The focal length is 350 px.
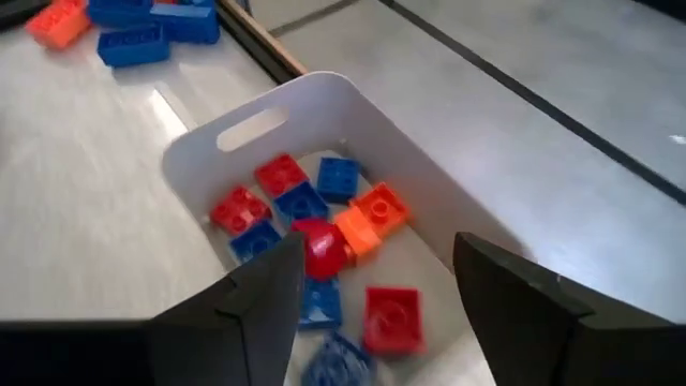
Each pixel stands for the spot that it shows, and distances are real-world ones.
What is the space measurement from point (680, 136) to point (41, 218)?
6.537 ft

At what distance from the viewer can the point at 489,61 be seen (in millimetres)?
1642

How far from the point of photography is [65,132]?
1.058 feet

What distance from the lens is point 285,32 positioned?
5.725ft

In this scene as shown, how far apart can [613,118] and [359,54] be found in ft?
3.748

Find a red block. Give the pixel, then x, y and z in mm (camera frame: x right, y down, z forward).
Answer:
(321, 249), at (-14, 37, 223)

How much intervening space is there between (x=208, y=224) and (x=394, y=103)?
135.1cm

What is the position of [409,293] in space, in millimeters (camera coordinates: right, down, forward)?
(39, 58, 199)

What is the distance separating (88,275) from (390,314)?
0.725 ft

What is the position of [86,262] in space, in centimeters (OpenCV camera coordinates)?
(-19.2, 5.3, 25.8)

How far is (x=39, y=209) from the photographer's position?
0.280 m

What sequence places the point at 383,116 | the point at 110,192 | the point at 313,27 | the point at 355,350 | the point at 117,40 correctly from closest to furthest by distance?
the point at 355,350
the point at 383,116
the point at 110,192
the point at 117,40
the point at 313,27

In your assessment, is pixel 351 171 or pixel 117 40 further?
pixel 117 40

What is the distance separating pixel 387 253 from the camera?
0.844 feet

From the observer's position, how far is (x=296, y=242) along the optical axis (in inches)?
3.79

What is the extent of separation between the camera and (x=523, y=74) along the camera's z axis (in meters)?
1.597

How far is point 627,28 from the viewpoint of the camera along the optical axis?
69.99 inches

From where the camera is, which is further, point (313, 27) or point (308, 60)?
point (313, 27)
